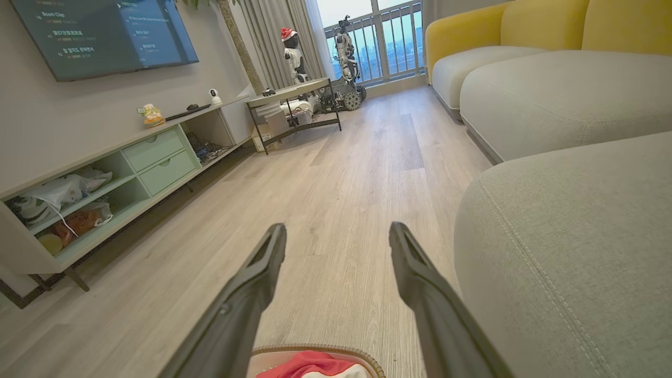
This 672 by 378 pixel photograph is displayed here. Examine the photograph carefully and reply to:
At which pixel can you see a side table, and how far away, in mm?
[301,90], 2244 mm

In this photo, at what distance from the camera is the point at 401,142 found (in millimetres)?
1730

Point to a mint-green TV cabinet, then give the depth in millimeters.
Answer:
(105, 178), 1342 millimeters

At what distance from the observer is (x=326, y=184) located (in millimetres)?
1474

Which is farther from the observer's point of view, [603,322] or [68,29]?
[68,29]

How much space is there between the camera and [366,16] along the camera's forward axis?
3347mm

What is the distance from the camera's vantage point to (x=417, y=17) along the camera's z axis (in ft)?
10.657

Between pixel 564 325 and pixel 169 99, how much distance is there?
8.516 ft

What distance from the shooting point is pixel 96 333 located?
90.5 centimetres

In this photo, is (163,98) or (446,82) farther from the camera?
(163,98)

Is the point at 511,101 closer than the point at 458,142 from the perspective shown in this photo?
Yes

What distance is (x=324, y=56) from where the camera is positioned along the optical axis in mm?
3442

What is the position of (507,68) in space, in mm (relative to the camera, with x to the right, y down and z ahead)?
(770, -540, 1152)

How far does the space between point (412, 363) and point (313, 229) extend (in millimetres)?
644

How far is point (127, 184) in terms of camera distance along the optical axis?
1.463 meters

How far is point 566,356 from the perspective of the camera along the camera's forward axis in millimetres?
210

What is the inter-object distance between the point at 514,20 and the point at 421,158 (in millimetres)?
1526

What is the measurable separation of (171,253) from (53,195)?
0.557 meters

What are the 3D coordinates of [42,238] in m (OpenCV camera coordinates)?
(-1.326, 0.219, 1.132)

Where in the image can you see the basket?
[315,348]
